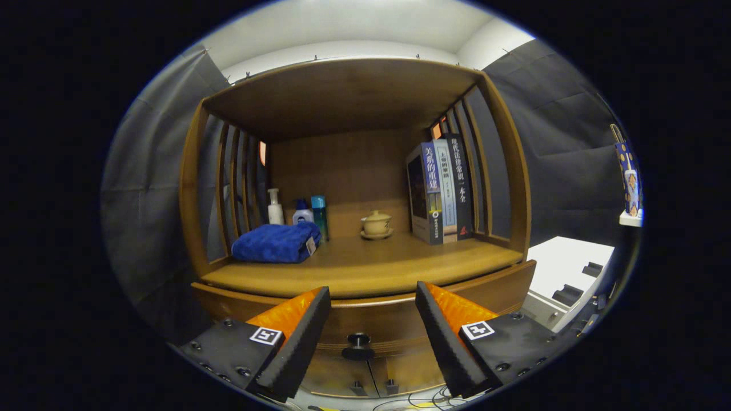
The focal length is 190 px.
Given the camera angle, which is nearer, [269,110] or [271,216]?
[269,110]

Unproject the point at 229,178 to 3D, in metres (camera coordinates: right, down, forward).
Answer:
(-0.325, -0.092, 0.334)

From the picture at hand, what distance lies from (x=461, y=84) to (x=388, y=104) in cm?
18.9

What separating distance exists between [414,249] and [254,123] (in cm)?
52.4

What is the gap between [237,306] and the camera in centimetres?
17.2

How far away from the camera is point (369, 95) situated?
333 millimetres

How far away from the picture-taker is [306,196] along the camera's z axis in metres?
0.550

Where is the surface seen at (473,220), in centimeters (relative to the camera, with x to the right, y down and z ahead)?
(22.4, 1.7, 36.5)

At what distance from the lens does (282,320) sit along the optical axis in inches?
3.32

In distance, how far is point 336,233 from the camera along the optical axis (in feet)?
1.827

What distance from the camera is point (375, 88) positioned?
305mm

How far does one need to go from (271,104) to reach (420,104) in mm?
353

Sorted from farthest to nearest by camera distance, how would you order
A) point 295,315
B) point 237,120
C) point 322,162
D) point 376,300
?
point 322,162, point 237,120, point 376,300, point 295,315

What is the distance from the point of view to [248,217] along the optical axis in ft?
1.307

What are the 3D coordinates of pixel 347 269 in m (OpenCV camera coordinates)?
(-0.037, 0.103, 0.284)

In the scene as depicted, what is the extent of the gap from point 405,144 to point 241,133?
50.0 centimetres

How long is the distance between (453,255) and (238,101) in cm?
54.6

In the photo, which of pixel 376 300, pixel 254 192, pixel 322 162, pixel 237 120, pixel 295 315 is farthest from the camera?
pixel 322 162

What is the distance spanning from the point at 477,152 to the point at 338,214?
42.2 centimetres

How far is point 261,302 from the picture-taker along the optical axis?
0.174 meters

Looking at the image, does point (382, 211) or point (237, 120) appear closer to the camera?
point (237, 120)

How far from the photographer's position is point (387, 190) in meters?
0.563

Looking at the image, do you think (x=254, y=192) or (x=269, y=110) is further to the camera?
(x=254, y=192)
